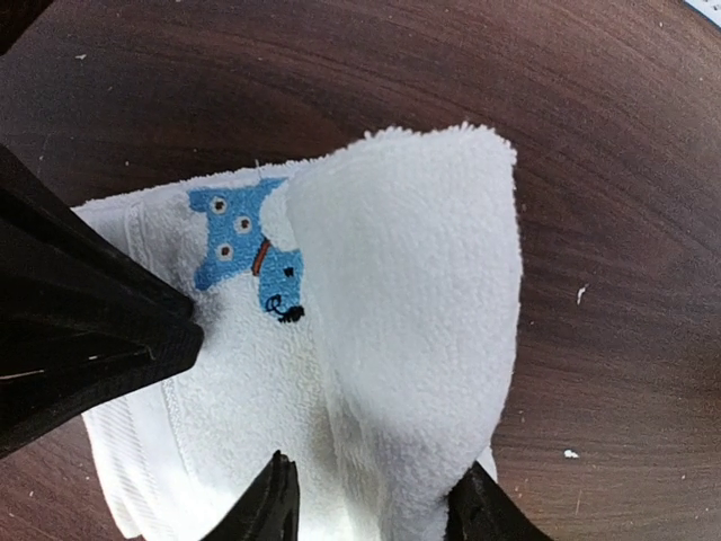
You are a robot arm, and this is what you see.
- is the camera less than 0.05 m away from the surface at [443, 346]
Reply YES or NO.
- NO
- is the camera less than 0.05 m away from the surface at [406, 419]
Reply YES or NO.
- NO
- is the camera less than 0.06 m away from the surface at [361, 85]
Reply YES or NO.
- NO
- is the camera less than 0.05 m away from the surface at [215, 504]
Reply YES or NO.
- NO
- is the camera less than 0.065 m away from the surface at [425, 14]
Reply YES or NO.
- NO
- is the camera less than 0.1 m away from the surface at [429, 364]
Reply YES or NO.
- YES
